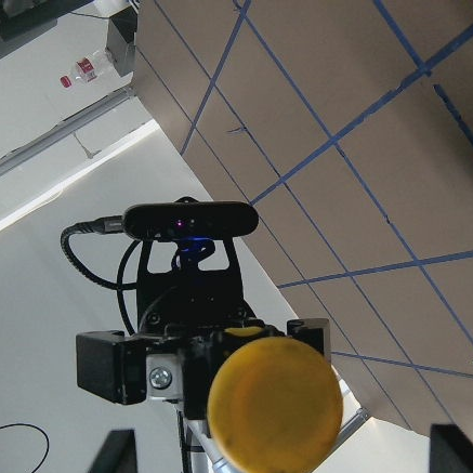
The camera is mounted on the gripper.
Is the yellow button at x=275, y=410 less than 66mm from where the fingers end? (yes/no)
yes

